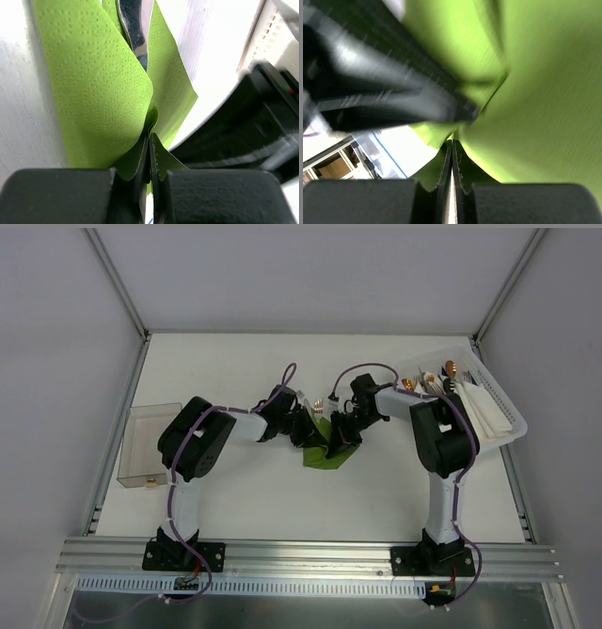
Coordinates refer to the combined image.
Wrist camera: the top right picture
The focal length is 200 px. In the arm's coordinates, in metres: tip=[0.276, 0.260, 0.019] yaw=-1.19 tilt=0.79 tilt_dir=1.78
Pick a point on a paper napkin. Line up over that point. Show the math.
Paper napkin: at (545, 98)
Where the gripper would land: (464, 135)
Gap right in the picture ≈ 0.048 m
Gap up in the picture ≈ 0.061 m
Picture right, in the arm's axes = (cos(yaw), sin(yaw)) = (cos(-1.19), sin(-1.19)) = (0.372, -0.928)
Picture up, in the arm's axes = (-sin(yaw), cos(yaw)) = (0.928, 0.372)
Move = gap right × picture right + gap up × picture up = 0.048 × (0.372, -0.928) + 0.061 × (0.928, 0.372) = (0.074, -0.022) m
Target = tip + move = (0.276, 0.260) + (0.074, -0.022) = (0.350, 0.238) m
Distance to move = √(0.074² + (-0.022)²) = 0.077 m
Lined up to begin with (within 0.02 m)? 0.077 ≥ 0.02, so no
